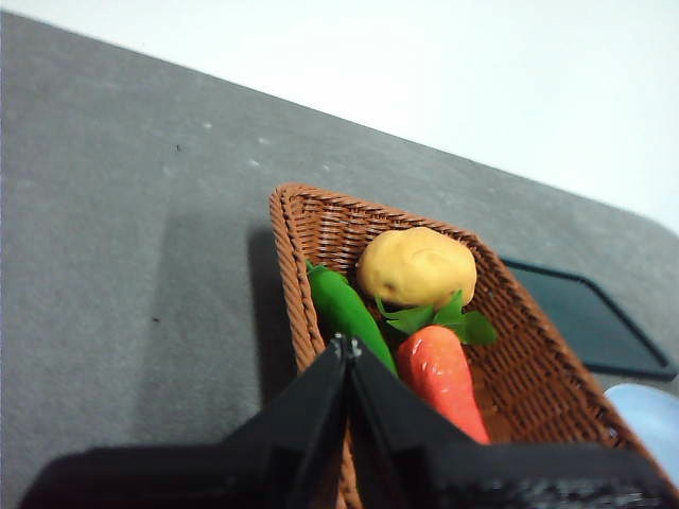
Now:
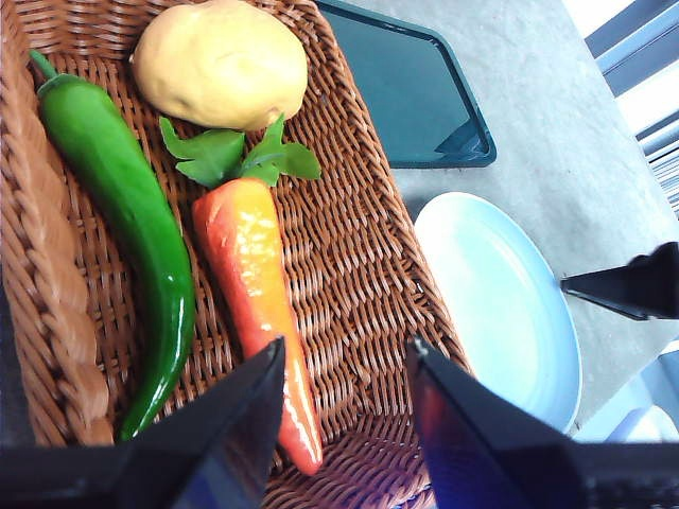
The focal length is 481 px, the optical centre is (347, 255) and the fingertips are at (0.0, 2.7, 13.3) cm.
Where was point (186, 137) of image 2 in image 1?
[391, 311]
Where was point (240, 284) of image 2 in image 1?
[439, 399]
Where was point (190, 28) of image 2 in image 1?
[396, 238]
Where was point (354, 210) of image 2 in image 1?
[532, 371]
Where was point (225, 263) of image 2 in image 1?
[425, 384]
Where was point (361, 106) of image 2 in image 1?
[524, 292]
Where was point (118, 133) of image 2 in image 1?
[352, 293]
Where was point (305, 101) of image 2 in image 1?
[475, 297]
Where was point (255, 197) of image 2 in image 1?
[446, 339]
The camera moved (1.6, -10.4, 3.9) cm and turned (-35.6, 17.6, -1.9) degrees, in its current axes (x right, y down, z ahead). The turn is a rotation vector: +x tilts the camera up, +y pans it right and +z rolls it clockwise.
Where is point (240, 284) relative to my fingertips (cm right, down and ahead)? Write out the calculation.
Match in image 1: (439, 399)
Lens distortion: small
Without the rotation = (439, 399) rotated by (35.6, -17.6, 1.9) degrees = (285, 88)
Disparity in y = 88 − 284 = -196 px
Pixels from centre = 88 − 255 = -167 px
Depth = (focal length × move down − pixels from centre × move ahead) / disparity = (481 × (-10.4) − (-167) × 3.9) / (-196) = (-5002.4 − (-651.3)) / (-196) = -4351.1 / (-196) = 22.2 cm
Right of the camera = (x − centre x) × depth / focal length = (240 − 347) × 22.2 / 481 = -4.9 cm
Down from the camera = (y − centre y) × depth / focal length = (284 − 255) × 22.2 / 481 = 1.3 cm
Offset = (right, down, depth) − fingertips = (-4.9, 1.3, 22.2) − (0.0, 2.7, 13.3) = (-4.9, -1.4, 8.9) cm
Between the fingers? no
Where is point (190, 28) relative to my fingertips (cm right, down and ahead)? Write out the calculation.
Match in image 1: (396, 238)
Lens distortion: small
Without the rotation = (396, 238) rotated by (35.6, -17.6, 1.9) degrees = (241, -123)
Disparity in y = -123 − 28 = -151 px
Pixels from centre = -123 − 255 = -378 px
Depth = (focal length × move down − pixels from centre × move ahead) / disparity = (481 × (-10.4) − (-378) × 3.9) / (-151) = (-5002.4 − (-1474.2)) / (-151) = -3528.2 / (-151) = 23.4 cm
Right of the camera = (x − centre x) × depth / focal length = (190 − 347) × 23.4 / 481 = -7.6 cm
Down from the camera = (y − centre y) × depth / focal length = (28 − 255) × 23.4 / 481 = -11.0 cm
Offset = (right, down, depth) − fingertips = (-7.6, -11.0, 23.4) − (0.0, 2.7, 13.3) = (-7.6, -13.7, 10.1) cm
Between the fingers? no
